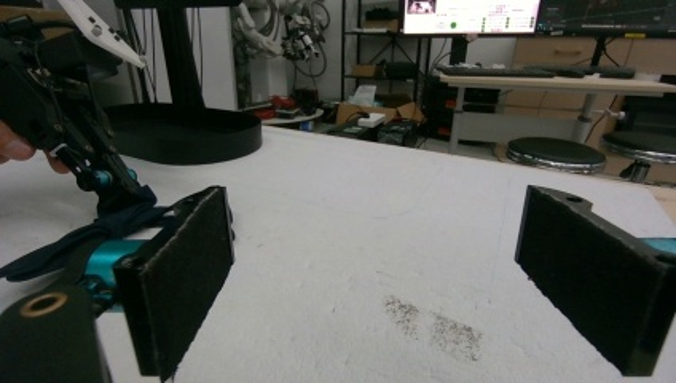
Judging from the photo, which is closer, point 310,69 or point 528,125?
point 528,125

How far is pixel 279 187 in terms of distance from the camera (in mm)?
338

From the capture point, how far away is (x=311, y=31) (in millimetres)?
2897

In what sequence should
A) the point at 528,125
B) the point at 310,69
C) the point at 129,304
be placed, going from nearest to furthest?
1. the point at 129,304
2. the point at 528,125
3. the point at 310,69

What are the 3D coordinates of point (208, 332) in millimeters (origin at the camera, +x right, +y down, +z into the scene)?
(-65, 71, 173)

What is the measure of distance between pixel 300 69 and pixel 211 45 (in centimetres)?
113.3

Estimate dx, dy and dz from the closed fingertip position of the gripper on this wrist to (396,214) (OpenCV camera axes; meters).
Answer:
(0.040, 0.013, 0.177)

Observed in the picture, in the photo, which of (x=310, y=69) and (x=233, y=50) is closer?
(x=233, y=50)

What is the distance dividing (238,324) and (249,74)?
290.2cm

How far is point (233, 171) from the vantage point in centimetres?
38.0

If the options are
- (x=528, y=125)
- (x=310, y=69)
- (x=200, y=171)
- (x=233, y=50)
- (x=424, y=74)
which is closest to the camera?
(x=200, y=171)

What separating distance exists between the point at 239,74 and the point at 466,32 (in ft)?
5.861

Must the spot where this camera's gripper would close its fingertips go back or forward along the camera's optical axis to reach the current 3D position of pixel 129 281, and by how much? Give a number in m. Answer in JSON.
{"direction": "back", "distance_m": 0.053}

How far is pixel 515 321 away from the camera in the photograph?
7.09 inches

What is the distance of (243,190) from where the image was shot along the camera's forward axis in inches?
13.08

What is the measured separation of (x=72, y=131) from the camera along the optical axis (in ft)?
0.828

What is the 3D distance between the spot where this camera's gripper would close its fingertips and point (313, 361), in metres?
0.087

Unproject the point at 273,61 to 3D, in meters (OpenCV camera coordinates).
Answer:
(-0.531, -1.074, 2.870)

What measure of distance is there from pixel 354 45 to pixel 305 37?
48.7 cm

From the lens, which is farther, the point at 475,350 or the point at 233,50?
the point at 233,50

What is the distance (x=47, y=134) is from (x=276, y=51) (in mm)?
2732

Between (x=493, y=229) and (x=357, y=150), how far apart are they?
22.1cm

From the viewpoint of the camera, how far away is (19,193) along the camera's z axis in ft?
1.046

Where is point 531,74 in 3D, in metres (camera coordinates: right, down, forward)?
(0.770, -0.463, 1.366)

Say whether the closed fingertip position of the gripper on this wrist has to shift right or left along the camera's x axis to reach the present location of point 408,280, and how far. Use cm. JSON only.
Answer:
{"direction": "right", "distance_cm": 3.5}

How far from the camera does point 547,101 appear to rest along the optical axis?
2240mm

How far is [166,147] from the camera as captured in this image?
0.387m
